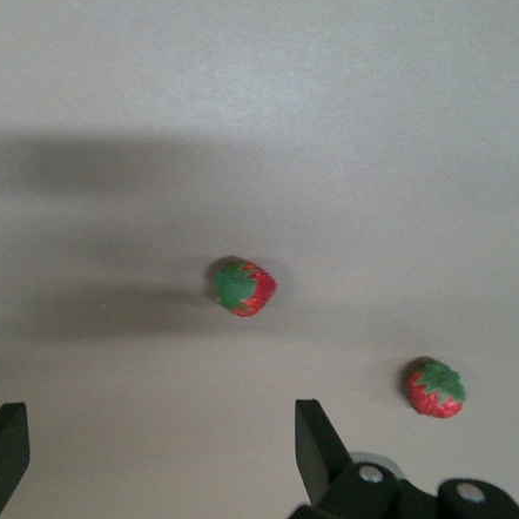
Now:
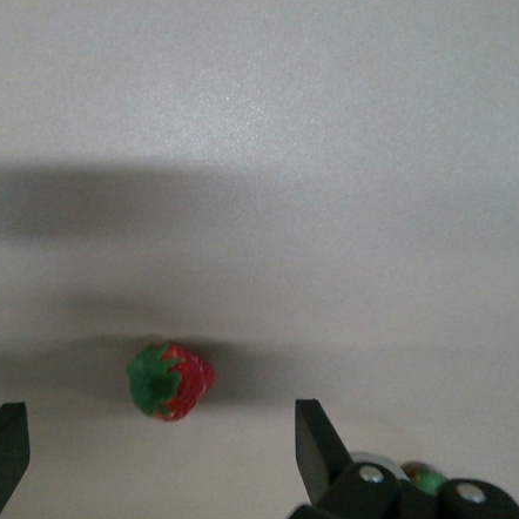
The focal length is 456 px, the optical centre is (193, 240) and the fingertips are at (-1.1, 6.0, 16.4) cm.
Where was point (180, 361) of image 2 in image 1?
[255, 272]
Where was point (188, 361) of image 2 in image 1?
[261, 272]
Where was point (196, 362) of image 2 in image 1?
[266, 274]
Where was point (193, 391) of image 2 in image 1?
[263, 294]
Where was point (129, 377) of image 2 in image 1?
[216, 281]
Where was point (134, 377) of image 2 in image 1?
[220, 281]
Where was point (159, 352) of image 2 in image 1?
[239, 265]
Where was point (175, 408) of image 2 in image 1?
[250, 305]
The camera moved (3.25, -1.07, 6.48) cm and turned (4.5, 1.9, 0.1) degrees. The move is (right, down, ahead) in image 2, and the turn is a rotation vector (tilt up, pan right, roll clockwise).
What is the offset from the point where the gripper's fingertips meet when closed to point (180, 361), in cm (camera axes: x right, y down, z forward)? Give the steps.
Same point in image 1: (255, 272)
Lens distortion: small
Without the rotation = (255, 272) rotated by (-4.5, -1.9, -0.1) degrees = (240, 308)
Parallax in x = 240 - 180 = 60 px
Pixels from centre = 240 - 193 = 47 px
Depth = (focal length * move right - pixels from centre * move ahead) / parallax = (456 * 3.25 - 47 * 6.48) / 60 = (1482 - 304.56) / 60 = 1177.44 / 60 = 19.6 cm
Right of the camera = (x - centre x) * depth / focal length = (180 - 193) * 19.6 / 456 = -0.6 cm
Down from the camera = (y - centre y) * depth / focal length = (361 - 240) * 19.6 / 456 = 5.2 cm
From the fingertips = (right, down, depth) - fingertips = (-0.6, 5.2, 19.6) - (-1.1, 6.0, 16.4) = (0.5, -0.8, 3.2) cm
Between the fingers? no
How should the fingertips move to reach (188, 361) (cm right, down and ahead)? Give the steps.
Same point in image 1: (261, 272)
Lens distortion: small
Without the rotation = (261, 272) rotated by (-4.5, -1.9, -0.1) degrees = (246, 308)
Parallax in x = 246 - 188 = 58 px
Pixels from centre = 246 - 193 = 53 px
Depth = (focal length * move right - pixels from centre * move ahead) / parallax = (456 * 3.25 - 53 * 6.48) / 58 = (1482 - 343.44) / 58 = 1138.56 / 58 = 19.6 cm
Right of the camera = (x - centre x) * depth / focal length = (188 - 193) * 19.6 / 456 = -0.2 cm
Down from the camera = (y - centre y) * depth / focal length = (361 - 240) * 19.6 / 456 = 5.2 cm
From the fingertips = (right, down, depth) - fingertips = (-0.2, 5.2, 19.6) - (-1.1, 6.0, 16.4) = (0.9, -0.8, 3.2) cm
Between the fingers? no
